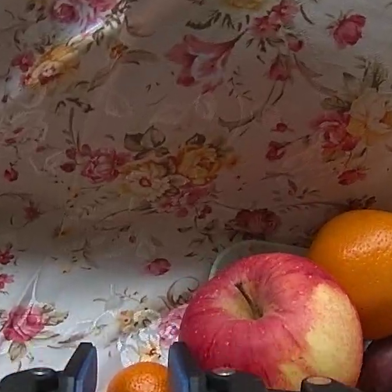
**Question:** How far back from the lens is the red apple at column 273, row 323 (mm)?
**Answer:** About 148 millimeters

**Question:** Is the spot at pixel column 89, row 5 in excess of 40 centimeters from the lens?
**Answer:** No

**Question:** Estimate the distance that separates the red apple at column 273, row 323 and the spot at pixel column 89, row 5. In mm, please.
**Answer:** About 145 millimeters

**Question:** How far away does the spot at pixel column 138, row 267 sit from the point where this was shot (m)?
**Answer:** About 0.236 meters

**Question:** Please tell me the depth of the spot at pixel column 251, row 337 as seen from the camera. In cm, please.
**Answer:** About 14.6 centimeters

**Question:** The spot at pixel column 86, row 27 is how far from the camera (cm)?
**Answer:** About 16.9 centimeters

